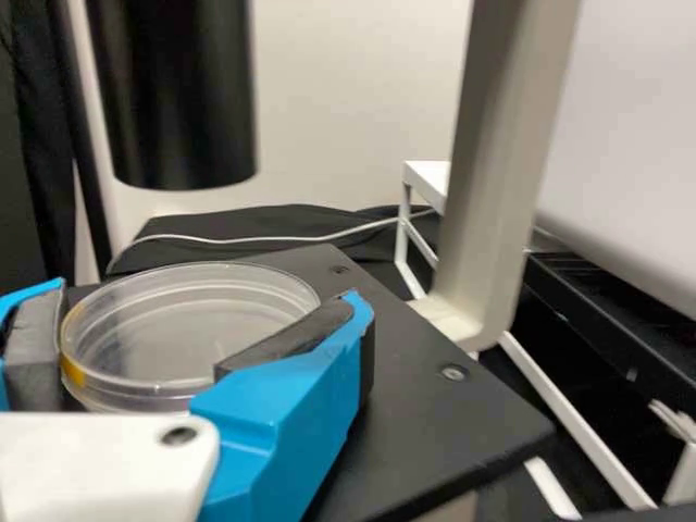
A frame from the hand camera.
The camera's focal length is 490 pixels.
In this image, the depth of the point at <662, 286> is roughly 27 cm.
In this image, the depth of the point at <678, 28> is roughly 23 cm.
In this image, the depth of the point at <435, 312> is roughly 26 cm.
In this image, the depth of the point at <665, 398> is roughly 25 cm.
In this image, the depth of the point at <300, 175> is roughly 95 cm.
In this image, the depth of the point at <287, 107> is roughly 89 cm.
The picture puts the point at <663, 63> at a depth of 24 cm.
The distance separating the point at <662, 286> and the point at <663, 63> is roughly 12 cm.
